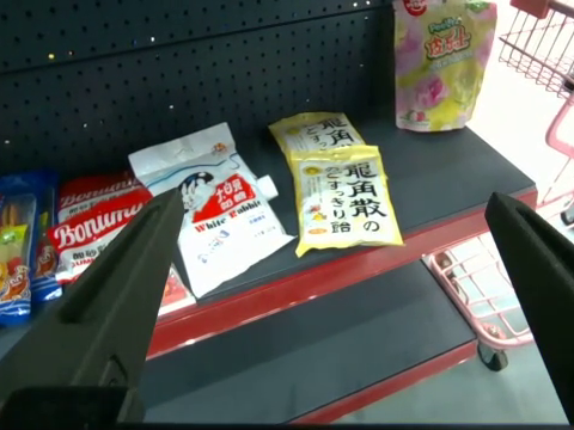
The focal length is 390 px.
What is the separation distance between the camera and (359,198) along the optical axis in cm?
51.5

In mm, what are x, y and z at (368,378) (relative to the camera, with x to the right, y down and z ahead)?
(164, 327, 767)

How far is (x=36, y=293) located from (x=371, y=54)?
0.58 m

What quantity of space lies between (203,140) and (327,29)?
25.1 cm

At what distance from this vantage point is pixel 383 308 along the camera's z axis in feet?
2.83

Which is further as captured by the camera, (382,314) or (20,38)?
(382,314)

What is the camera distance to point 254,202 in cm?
50.0

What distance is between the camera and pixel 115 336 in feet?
0.27

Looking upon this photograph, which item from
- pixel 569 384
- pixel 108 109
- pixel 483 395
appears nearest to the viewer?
pixel 569 384

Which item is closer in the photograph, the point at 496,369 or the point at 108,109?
the point at 108,109

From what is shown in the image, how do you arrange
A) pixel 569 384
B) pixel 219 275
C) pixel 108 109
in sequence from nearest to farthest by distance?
pixel 569 384 → pixel 219 275 → pixel 108 109

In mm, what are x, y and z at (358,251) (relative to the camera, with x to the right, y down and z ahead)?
(89, 46, 481)

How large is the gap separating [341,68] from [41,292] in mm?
528

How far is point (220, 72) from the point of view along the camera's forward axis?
57.9 cm

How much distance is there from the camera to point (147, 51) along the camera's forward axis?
1.725 feet

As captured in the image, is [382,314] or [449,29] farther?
[382,314]

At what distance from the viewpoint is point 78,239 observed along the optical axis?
0.47 meters

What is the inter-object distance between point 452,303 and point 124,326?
2.946 feet

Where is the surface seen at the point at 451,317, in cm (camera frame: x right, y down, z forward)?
(36.6, 22.8, 84.5)

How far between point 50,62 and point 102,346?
53.5 cm

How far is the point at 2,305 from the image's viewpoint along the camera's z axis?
0.42 metres

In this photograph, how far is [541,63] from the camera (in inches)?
21.83

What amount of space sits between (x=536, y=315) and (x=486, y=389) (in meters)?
0.92
